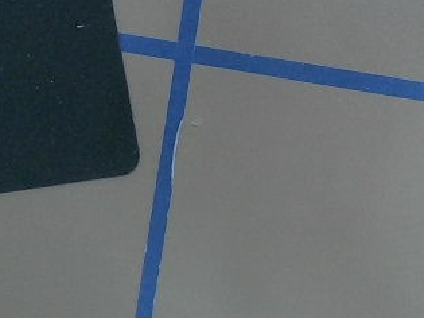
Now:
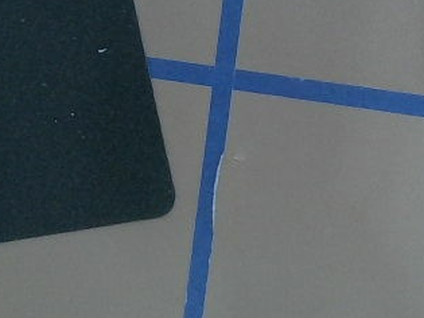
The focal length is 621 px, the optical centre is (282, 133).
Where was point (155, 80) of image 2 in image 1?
[125, 53]
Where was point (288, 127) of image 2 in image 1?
[239, 97]
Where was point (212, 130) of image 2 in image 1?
[173, 98]
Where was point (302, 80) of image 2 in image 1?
[252, 56]
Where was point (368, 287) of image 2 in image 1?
[306, 241]
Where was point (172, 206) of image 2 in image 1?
[136, 165]
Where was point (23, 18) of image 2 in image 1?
out of view
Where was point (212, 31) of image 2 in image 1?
[175, 12]
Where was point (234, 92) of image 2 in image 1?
[194, 65]
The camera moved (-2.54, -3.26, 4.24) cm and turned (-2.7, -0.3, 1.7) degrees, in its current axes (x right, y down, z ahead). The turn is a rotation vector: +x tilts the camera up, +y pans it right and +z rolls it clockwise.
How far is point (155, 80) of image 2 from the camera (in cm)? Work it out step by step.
In image 1: (125, 53)
Lens distortion: small
Corrected for the turn = (125, 53) rotated by (2.7, 0.3, -1.7) degrees = (125, 28)
Parallax in y = 28 - 80 = -52 px
Pixels from centre = 28 - 133 = -105 px
Depth = (focal length × move down - pixels from centre × move ahead) / parallax = (621 × (-3.26) - (-105) × 4.24) / (-52) = (-2024.46 - (-445.2)) / (-52) = -1579.26 / (-52) = 30.4 cm
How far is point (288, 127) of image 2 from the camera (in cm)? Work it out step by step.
In image 1: (239, 97)
Lens distortion: small
Corrected for the turn = (239, 97) rotated by (2.7, 0.3, -1.7) degrees = (241, 69)
Parallax in y = 69 - 127 = -58 px
Pixels from centre = 69 - 133 = -64 px
Depth = (focal length × move down - pixels from centre × move ahead) / parallax = (621 × (-3.26) - (-64) × 4.24) / (-58) = (-2024.46 - (-271.36)) / (-58) = -1753.1 / (-58) = 30.2 cm
